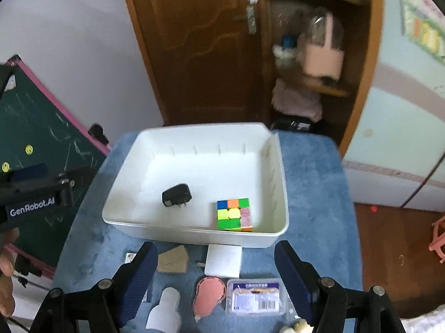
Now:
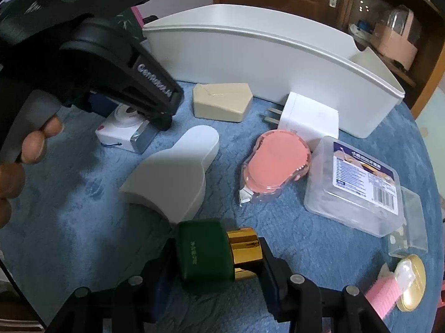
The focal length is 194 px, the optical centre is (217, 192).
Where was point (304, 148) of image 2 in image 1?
[221, 285]
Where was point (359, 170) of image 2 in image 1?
[249, 295]
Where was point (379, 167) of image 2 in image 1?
[266, 284]
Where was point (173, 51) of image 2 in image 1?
[131, 231]
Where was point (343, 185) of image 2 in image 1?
[237, 308]
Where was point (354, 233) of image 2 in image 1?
[259, 318]
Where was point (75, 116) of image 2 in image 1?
[88, 274]
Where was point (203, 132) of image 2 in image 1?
[170, 293]
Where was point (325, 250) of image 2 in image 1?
[242, 329]
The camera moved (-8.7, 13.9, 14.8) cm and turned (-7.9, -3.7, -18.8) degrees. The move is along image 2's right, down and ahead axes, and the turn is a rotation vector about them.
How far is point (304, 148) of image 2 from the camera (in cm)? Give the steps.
Match in image 1: (221, 285)
Lens distortion: too large to triangulate
Depth by eye ≈ 14.3 cm
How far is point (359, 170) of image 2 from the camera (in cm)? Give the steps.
Match in image 1: (249, 295)
Lens distortion: too large to triangulate
Depth by eye ≈ 11.4 cm
